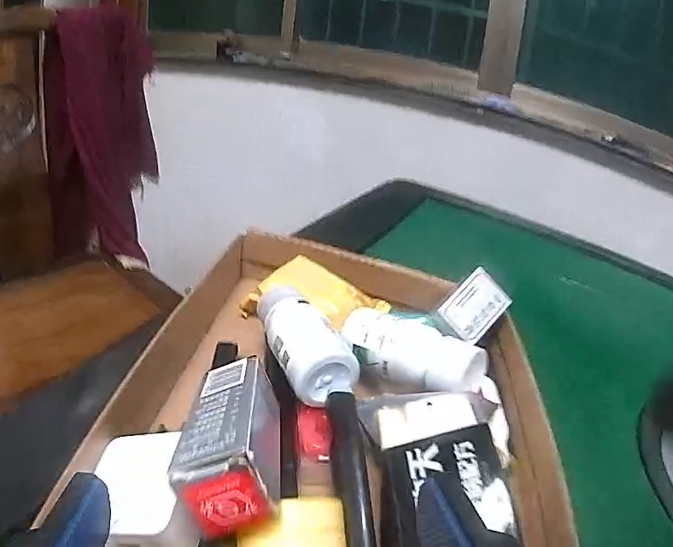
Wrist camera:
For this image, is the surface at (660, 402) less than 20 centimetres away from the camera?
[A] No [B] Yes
[A]
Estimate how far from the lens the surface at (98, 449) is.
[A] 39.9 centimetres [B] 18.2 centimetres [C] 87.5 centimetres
[B]
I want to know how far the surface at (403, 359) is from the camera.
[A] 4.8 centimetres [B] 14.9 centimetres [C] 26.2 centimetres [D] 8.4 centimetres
[C]
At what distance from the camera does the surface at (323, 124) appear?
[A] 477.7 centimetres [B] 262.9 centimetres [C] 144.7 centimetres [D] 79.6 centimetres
[C]
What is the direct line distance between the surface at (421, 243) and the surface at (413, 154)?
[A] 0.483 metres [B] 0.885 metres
[B]
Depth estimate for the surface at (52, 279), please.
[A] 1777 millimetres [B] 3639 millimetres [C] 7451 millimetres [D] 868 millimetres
[D]
